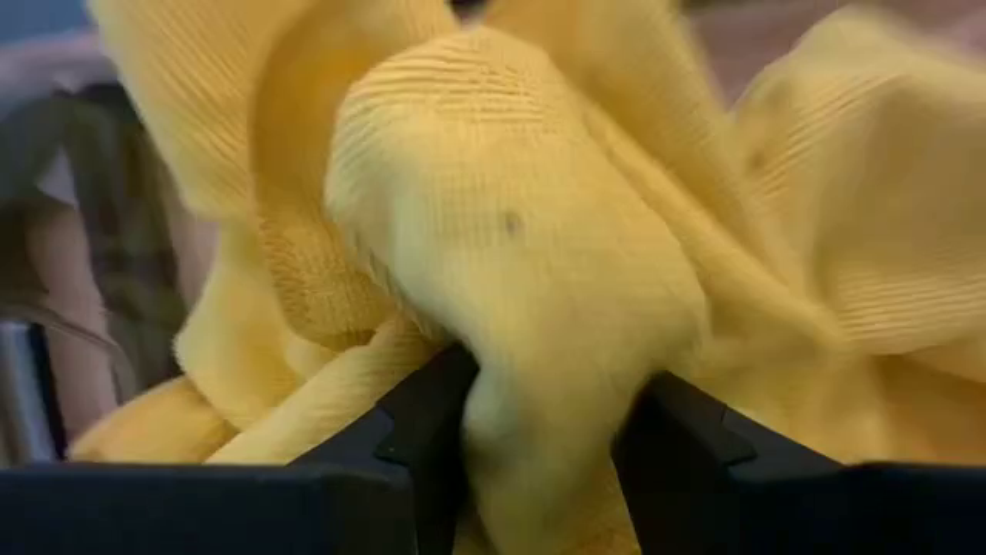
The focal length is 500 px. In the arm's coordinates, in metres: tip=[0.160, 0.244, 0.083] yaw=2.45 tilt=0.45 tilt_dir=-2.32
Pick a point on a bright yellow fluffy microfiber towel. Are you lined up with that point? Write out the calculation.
Bright yellow fluffy microfiber towel: pixel (590, 224)
Where the gripper would land: (542, 369)
Error right in the picture: about 0.004 m
Error up in the picture: about 0.025 m
Picture right, in the arm's axes = (cos(yaw), sin(yaw)) = (cos(2.45), sin(2.45)) = (-0.770, 0.638)
Picture up, in the arm's axes = (-sin(yaw), cos(yaw)) = (-0.638, -0.770)
Move = error right * picture right + error up * picture up = 0.004 * (-0.770, 0.638) + 0.025 * (-0.638, -0.770) = (-0.019, -0.017) m
Target = tip + move = (0.160, 0.244) + (-0.019, -0.017) = (0.141, 0.227) m
Length of the move = sqrt((-0.019)^2 + (-0.017)^2) = 0.025 m
Lined up (within 0.02 m)? 0.025 >= 0.02, so no
